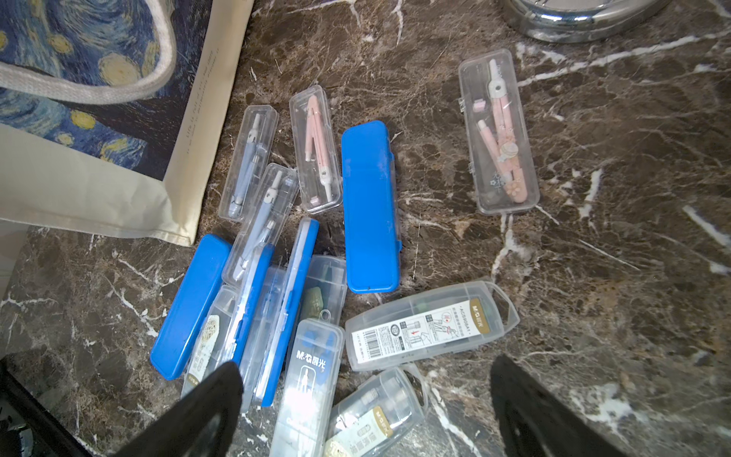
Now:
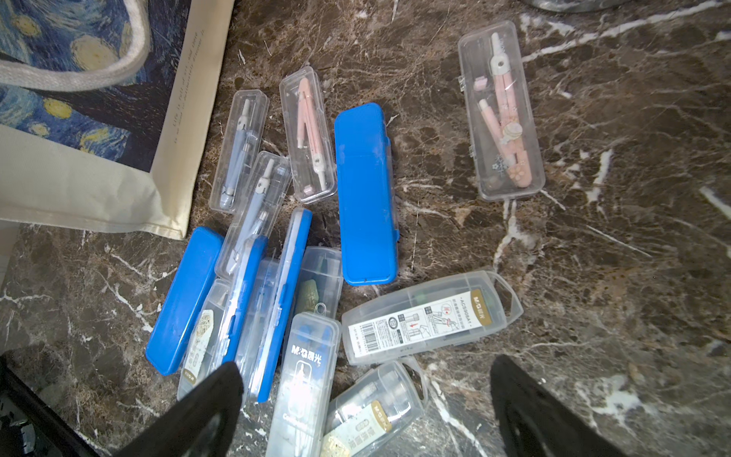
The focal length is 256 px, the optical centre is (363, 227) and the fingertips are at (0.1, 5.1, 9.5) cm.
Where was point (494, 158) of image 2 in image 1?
[492, 175]
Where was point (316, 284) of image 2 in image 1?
[321, 291]
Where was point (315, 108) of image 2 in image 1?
[322, 123]
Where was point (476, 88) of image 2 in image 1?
[475, 110]
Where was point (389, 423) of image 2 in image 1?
[390, 429]
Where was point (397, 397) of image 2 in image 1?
[398, 402]
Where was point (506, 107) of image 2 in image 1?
[503, 128]
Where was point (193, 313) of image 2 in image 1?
[199, 319]
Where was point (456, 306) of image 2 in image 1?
[456, 315]
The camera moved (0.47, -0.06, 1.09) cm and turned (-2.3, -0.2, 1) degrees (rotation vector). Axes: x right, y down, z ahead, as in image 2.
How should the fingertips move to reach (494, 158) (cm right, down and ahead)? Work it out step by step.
Match in image 1: (492, 175)
Lens distortion: small
Without the rotation = (492, 175) rotated by (2.3, 0.2, -1) degrees = (493, 162)
Shift in y = 162 - 158 = 4 px, too small to triangulate
Depth by eye ≈ 20.2 cm
Right of the camera ≈ 10.3 cm
Down from the camera ≈ -5.0 cm
From the fingertips = (right, down, depth) - fingertips = (10.3, -5.0, 20.2) - (0.1, 5.1, 9.5) = (10.2, -10.1, 10.7) cm
Would closing now pinch that exact spot? no
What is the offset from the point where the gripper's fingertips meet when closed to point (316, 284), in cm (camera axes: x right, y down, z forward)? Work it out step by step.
Match in image 1: (321, 291)
Lens distortion: small
Without the rotation = (321, 291) rotated by (2.3, 0.2, -1) degrees = (323, 281)
Shift in x = 323 - 316 = 7 px, too small to triangulate
Depth by eye ≈ 23.4 cm
Right of the camera ≈ -4.3 cm
Down from the camera ≈ 4.9 cm
From the fingertips = (right, down, depth) - fingertips = (-4.3, 4.9, 23.4) - (0.1, 5.1, 9.5) = (-4.4, -0.2, 13.9) cm
Would closing now pinch that exact spot? no
